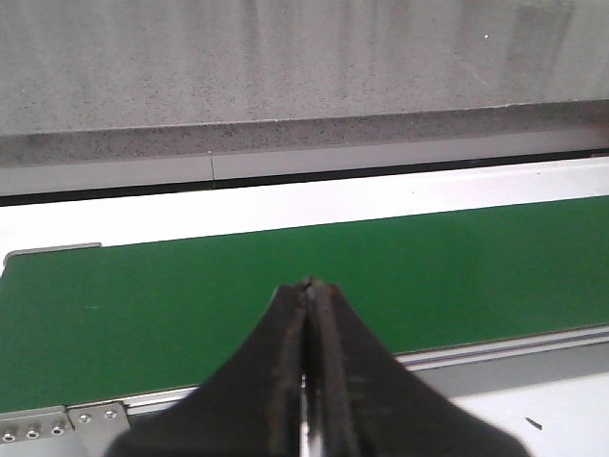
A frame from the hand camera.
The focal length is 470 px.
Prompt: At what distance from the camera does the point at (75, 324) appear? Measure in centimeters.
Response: 35.5 cm

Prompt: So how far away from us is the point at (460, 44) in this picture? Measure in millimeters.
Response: 754 mm

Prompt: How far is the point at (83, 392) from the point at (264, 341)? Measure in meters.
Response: 0.278 m

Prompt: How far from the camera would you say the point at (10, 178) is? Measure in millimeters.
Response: 551 mm

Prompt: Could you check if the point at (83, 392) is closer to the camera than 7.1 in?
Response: No

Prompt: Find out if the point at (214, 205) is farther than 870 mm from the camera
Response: No

